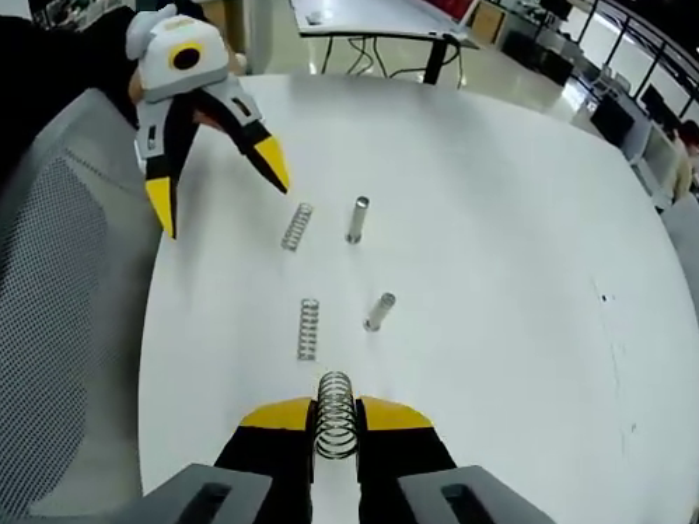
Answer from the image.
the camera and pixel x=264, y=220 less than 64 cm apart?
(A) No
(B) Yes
B
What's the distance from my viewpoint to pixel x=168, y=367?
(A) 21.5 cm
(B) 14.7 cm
A
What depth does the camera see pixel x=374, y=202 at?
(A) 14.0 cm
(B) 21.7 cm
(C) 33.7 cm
C
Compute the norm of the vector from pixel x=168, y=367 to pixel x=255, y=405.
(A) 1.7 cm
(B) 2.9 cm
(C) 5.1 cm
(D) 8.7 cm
D
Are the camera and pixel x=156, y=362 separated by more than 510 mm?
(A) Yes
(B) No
B
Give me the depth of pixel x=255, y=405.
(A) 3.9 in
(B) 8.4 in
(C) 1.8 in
B
